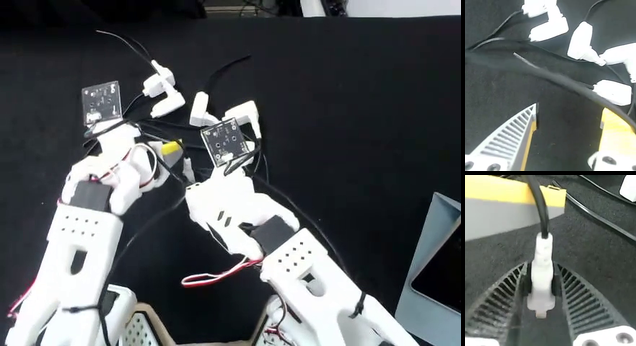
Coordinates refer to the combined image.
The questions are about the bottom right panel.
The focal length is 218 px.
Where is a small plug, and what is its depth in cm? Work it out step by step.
Position in the image: (541, 292)
Edge pixels: (531, 275), (553, 275)
Size in pixels = 553 − 531 = 22 px
Physical size ≈ 1.2 cm
Depth = focal length × physical size ÷ size in pixels = 218 × 1.2 ÷ 22 = 11.9 cm
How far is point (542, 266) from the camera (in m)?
0.117
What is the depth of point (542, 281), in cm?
11.9
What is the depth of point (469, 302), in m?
0.227
